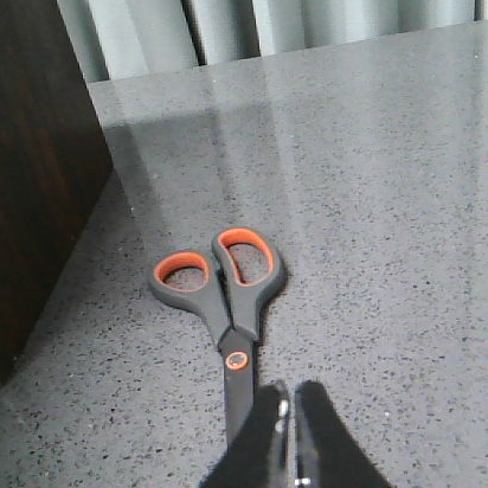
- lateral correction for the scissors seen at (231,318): left
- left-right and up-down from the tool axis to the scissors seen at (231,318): left 0.029 meters and down 0.062 meters
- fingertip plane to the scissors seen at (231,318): 0.180 meters
